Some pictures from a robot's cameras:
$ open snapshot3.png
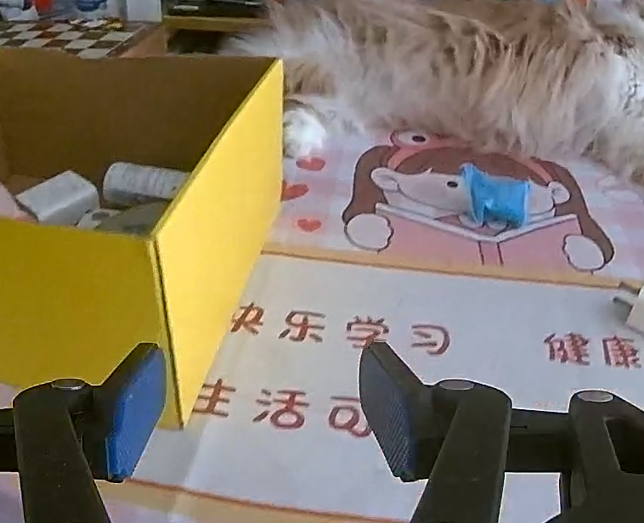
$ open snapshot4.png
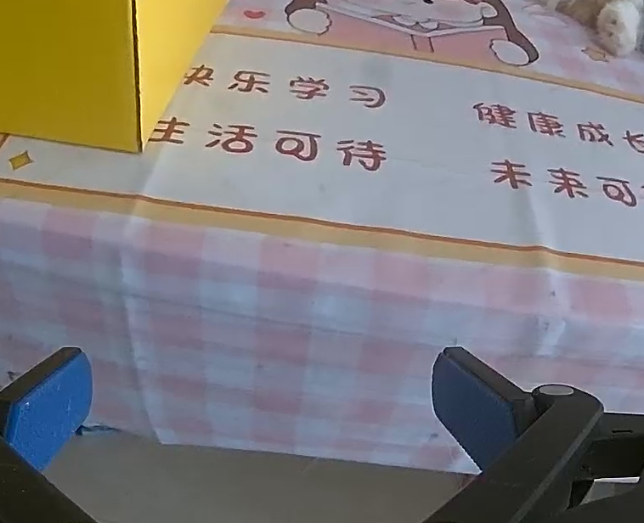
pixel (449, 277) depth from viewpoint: 0.290 metres
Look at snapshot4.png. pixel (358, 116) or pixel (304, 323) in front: pixel (304, 323)
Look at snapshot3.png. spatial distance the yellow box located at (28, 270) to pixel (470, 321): 0.252 metres
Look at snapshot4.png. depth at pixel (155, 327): 0.312 metres
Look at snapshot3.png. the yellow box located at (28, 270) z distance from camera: 0.250 metres
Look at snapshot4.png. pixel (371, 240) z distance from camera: 0.300 metres
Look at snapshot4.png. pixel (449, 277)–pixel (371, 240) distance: 0.041 metres
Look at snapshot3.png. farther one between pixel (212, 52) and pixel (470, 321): pixel (212, 52)
